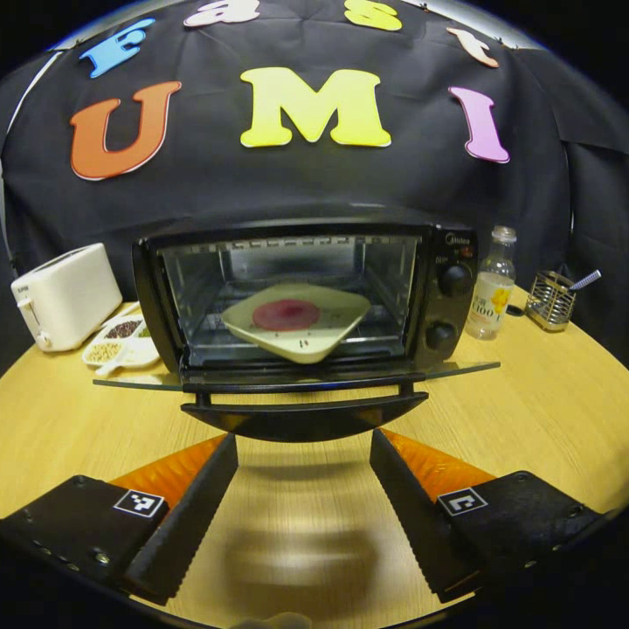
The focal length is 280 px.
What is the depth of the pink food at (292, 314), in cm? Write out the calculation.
Real size ≈ 7.9 cm
Endpoints: (252, 314), (320, 314)
Apparent size = 320 - 252 = 68 px
Distance from the camera = focal length · real size / apparent size = 280 · 7.9 / 68 = 32.5 cm
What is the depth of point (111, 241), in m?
0.505
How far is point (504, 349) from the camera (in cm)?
34.3
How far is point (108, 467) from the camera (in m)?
0.189
